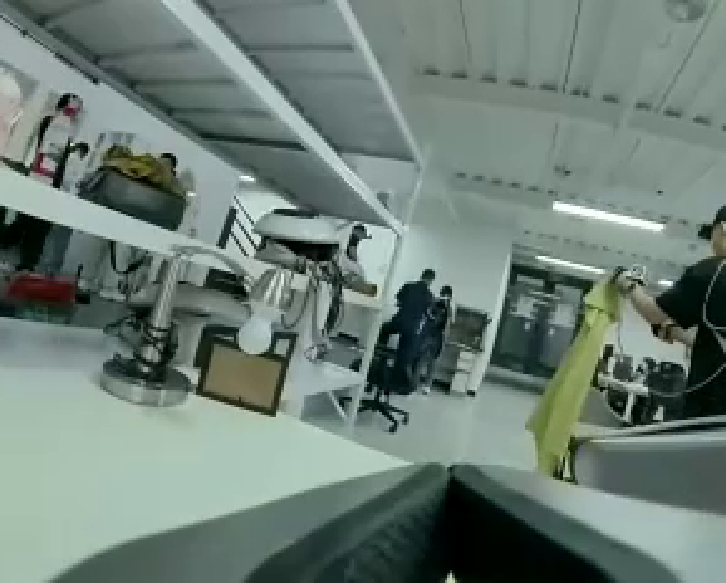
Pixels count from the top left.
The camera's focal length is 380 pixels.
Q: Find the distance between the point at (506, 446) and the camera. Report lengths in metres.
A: approx. 3.017 metres
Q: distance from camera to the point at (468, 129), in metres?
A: approx. 3.352 metres
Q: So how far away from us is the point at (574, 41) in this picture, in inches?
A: approx. 71.3 inches
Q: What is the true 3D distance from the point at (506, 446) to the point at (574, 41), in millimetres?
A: approx. 3162 millimetres
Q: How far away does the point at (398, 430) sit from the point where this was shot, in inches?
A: approx. 116.9 inches
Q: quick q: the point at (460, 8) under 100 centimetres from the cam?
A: no
